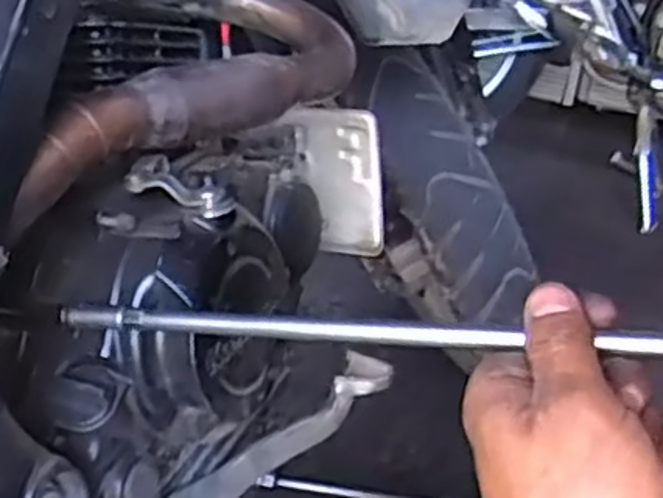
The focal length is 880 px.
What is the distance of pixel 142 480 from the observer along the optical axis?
42.4 cm

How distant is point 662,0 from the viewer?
154.4cm

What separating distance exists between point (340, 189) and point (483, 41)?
3.626ft

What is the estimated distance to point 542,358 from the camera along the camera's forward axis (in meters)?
0.309

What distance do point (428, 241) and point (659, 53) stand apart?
845 millimetres

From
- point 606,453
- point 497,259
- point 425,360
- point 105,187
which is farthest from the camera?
point 425,360

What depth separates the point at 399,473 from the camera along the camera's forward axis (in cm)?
103.8

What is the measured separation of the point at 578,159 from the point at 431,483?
3.767 ft

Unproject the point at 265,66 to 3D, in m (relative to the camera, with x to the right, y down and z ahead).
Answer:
(-0.037, -0.101, 0.484)

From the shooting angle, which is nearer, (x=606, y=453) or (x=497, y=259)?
(x=606, y=453)

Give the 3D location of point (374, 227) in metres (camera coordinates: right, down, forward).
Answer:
(0.032, -0.016, 0.665)

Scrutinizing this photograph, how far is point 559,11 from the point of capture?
155.5 centimetres

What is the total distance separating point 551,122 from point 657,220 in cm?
51.2

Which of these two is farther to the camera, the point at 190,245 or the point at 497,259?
the point at 497,259

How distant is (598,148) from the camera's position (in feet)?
6.737

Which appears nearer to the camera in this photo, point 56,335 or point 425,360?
point 56,335

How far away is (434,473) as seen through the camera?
105.0 centimetres

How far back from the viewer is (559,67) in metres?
2.174

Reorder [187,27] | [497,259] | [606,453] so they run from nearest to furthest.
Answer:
[606,453], [187,27], [497,259]

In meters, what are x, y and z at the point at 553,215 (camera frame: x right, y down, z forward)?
(0.420, -0.064, 1.671)

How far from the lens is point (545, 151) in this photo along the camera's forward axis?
198.0cm

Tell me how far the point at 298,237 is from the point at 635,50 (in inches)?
46.35

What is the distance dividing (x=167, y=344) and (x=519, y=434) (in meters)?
0.184
